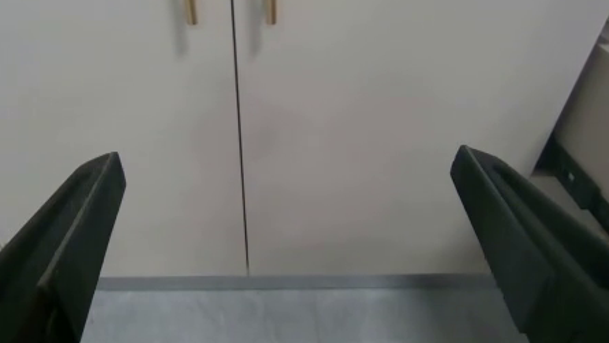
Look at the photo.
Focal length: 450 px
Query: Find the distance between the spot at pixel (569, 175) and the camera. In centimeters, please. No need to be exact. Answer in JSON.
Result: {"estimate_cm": 62}
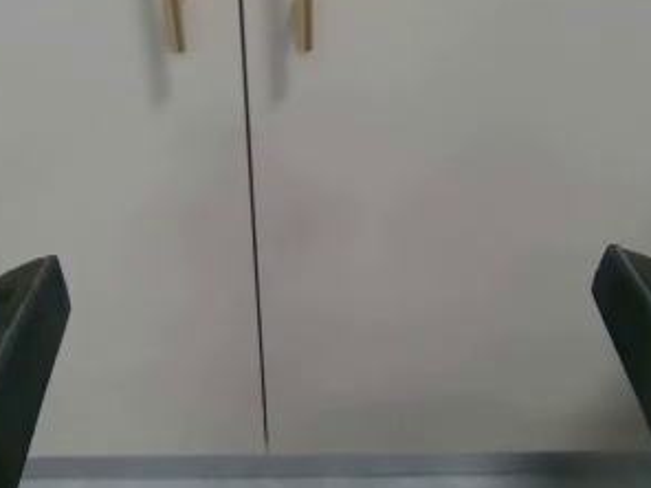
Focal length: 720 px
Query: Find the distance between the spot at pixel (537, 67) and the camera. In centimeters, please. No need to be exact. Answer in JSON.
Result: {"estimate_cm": 53}
